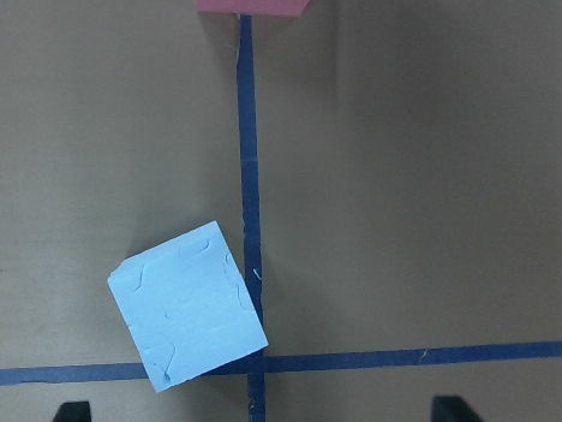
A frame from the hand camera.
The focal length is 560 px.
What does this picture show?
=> A light blue block sits on a grey surface near where two dark blue lines cross, with part of a pink object at the top edge and dark gripper tips at the bottom.
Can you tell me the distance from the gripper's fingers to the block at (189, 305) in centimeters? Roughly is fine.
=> 11 centimeters
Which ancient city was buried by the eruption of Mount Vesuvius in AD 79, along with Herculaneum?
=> Pompeii
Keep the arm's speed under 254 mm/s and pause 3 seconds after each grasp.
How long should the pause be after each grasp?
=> 3 seconds
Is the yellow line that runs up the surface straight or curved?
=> The line is blue, not yellow, and roughly straight.
